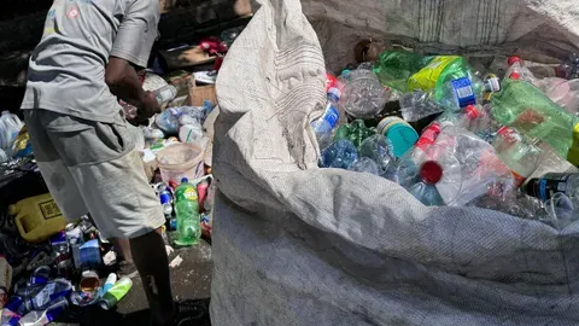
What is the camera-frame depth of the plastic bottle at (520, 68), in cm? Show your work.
Opposite edges: (505, 72), (535, 77)
Physical size parallel to the image plane ≈ 13.7 cm
Apparent size = √((535 − 505)² + (77 − 72)²) = 30 px
Focal length ≈ 610 px
Depth = focal length × physical size / apparent size = 610 × 13.7 / 30 = 278.6 cm
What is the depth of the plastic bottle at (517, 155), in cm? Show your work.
Opposite edges: (497, 131), (533, 172)
Physical size parallel to the image plane ≈ 22.0 cm
Apparent size = √((533 − 497)² + (172 − 131)²) = 55 px
Depth = focal length × physical size / apparent size = 610 × 22.0 / 55 = 244.0 cm
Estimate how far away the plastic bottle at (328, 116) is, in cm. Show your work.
Opposite edges: (336, 87), (321, 149)
Physical size parallel to the image plane ≈ 26.0 cm
Apparent size = √((336 − 321)² + (149 − 87)²) = 64 px
Depth = focal length × physical size / apparent size = 610 × 26.0 / 64 = 247.8 cm
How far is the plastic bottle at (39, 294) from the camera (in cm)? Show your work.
Opposite edges: (6, 308), (73, 285)
Physical size parallel to the image plane ≈ 35.3 cm
Apparent size = √((73 − 6)² + (308 − 285)²) = 71 px
Depth = focal length × physical size / apparent size = 610 × 35.3 / 71 = 303.3 cm
